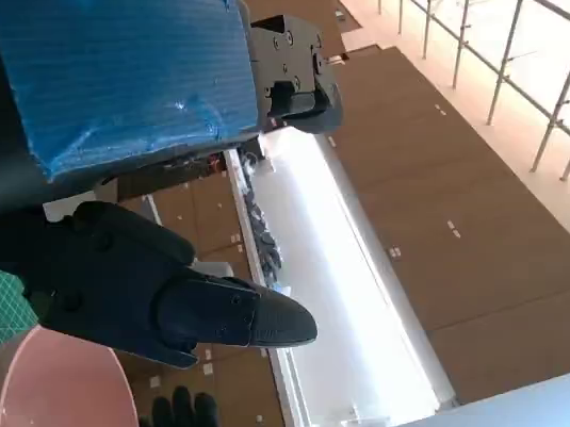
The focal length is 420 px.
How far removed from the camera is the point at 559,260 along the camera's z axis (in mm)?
1940

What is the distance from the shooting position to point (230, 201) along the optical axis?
8.767 feet

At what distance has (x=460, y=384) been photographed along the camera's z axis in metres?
1.673

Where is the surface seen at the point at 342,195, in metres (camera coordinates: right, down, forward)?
(0.351, -0.109, 2.584)

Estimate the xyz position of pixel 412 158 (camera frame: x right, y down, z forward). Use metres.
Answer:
(0.782, -0.337, 2.595)

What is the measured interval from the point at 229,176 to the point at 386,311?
1383 millimetres

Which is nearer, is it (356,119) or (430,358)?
(430,358)

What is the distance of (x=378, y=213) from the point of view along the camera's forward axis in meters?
2.367

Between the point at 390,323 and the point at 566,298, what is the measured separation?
749 millimetres

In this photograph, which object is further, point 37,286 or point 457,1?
point 457,1

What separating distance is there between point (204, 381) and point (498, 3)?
10.346ft

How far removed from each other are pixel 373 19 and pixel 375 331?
350.1 centimetres

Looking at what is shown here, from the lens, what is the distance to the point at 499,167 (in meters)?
2.400

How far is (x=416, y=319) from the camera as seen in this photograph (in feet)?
6.390

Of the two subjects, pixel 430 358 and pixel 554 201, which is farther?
pixel 554 201

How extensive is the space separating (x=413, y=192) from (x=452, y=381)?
1.082 m

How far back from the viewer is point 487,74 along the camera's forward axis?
329.1 cm

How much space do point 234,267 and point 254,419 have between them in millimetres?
820

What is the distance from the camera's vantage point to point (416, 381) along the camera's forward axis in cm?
178.1

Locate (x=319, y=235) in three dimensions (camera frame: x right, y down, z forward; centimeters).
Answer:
(22.7, 15.2, 281.2)

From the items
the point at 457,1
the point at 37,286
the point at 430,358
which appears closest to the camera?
the point at 37,286

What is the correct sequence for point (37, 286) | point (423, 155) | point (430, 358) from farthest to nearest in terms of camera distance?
point (423, 155)
point (430, 358)
point (37, 286)

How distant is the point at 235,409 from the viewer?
1785 mm
